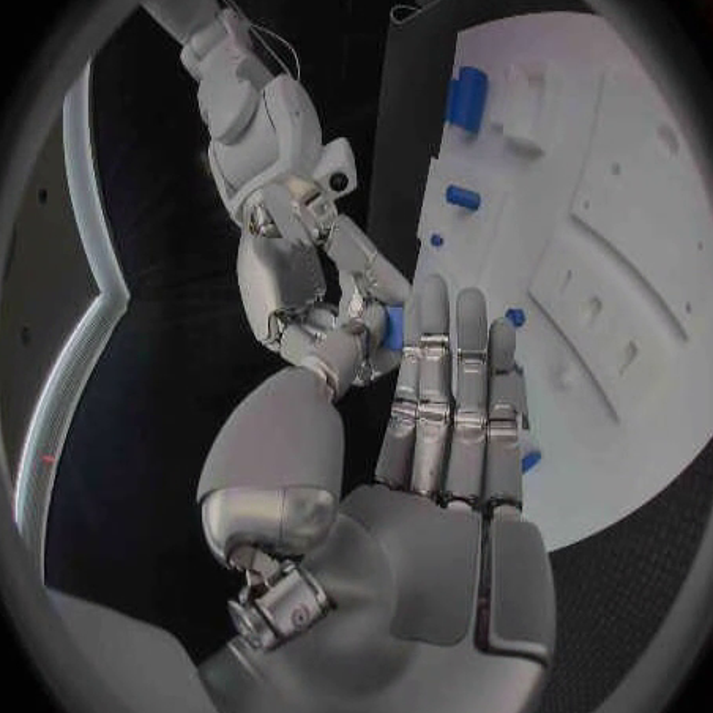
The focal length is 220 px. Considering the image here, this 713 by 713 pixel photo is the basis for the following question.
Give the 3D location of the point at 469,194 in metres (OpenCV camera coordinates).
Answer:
(0.115, -0.136, 0.180)

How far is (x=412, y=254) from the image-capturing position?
1.334 ft

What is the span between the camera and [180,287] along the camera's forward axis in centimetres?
118.8

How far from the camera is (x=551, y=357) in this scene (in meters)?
0.135

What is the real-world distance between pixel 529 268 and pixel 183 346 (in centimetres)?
133.2

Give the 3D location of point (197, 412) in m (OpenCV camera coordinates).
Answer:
(-0.671, 0.183, 0.752)

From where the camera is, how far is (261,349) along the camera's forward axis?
3.145 ft

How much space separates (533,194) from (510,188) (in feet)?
0.099

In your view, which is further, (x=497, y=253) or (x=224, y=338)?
(x=224, y=338)

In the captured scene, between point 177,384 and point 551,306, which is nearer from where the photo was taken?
point 551,306

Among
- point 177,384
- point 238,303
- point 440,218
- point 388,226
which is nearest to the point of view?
point 440,218

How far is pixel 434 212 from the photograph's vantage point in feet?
0.911

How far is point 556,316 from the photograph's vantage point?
0.124 m

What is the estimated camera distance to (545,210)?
0.120 metres

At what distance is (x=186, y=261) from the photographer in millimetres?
1141

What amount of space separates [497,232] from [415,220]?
226 millimetres

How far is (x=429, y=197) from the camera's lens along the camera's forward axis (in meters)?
0.282

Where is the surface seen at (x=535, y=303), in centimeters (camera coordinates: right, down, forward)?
(15.8, -3.9, 14.7)

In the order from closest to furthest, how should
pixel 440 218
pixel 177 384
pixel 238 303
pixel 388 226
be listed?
pixel 440 218 < pixel 388 226 < pixel 177 384 < pixel 238 303

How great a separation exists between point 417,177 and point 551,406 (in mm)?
369

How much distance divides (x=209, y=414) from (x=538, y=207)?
3.389ft

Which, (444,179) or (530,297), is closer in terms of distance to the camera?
(530,297)

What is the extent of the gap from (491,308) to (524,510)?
0.182m
